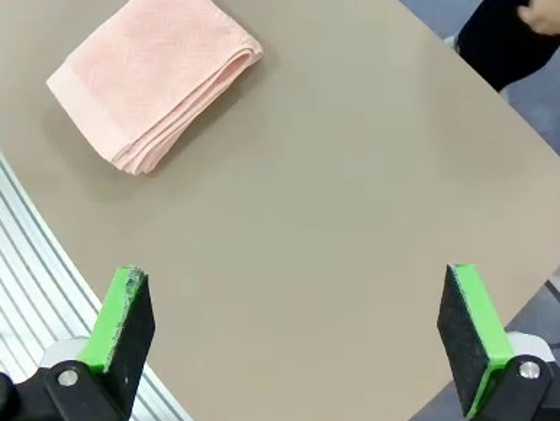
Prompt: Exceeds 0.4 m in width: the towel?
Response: no

